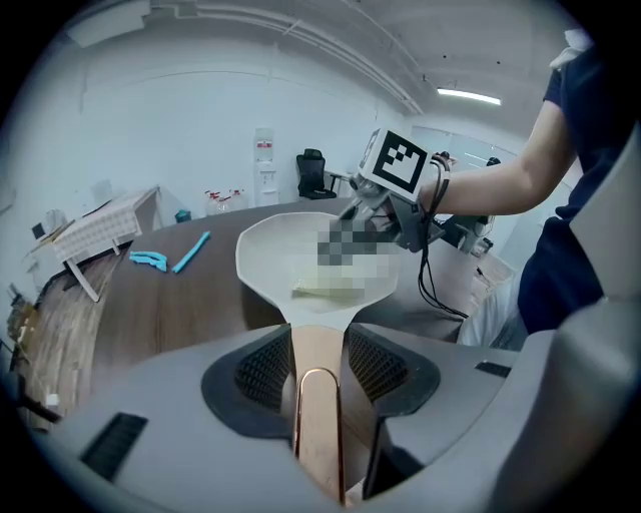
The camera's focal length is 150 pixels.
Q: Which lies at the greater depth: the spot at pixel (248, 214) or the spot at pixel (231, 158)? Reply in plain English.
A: The spot at pixel (231, 158) lies farther out.
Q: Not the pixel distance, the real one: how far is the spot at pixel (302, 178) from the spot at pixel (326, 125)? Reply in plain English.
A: I get 4.1 feet.
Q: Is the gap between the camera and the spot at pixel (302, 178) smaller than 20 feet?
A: Yes.
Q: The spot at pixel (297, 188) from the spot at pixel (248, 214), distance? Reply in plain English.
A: I get 7.6 feet.
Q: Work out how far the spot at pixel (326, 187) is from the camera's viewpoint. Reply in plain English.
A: Its depth is about 9.1 feet.
